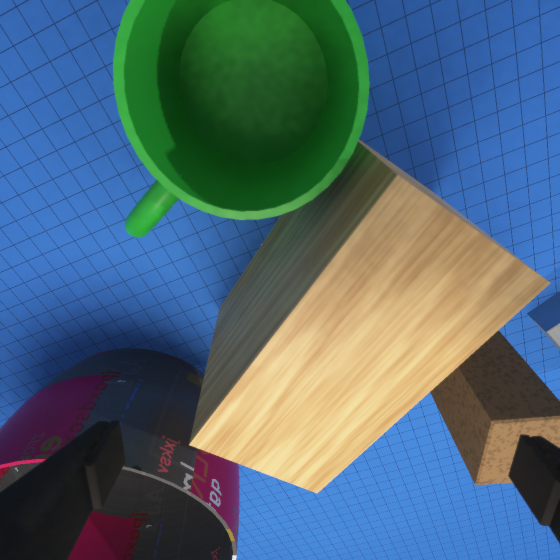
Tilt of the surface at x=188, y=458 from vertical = 2°
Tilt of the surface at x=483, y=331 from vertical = 90°
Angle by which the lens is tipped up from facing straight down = 29°
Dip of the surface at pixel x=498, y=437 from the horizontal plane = 0°
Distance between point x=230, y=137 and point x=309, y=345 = 0.11 metres
